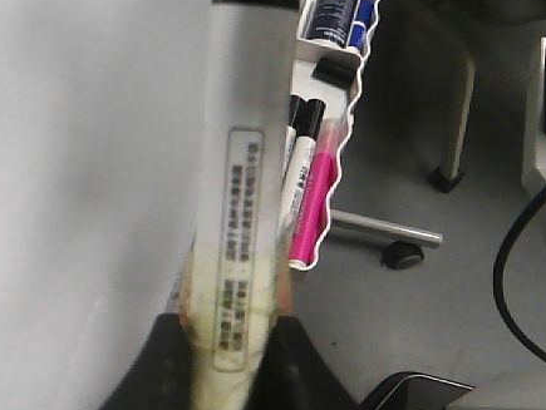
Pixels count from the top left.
Of the spot at [203, 210] and the spot at [94, 285], the one sitting further away is the spot at [94, 285].
The distance from the spot at [275, 272] to the spot at [203, 210] is 1.7 cm.
In this photo, of the spot at [441, 237] and the spot at [63, 286], the more distant one is the spot at [441, 237].
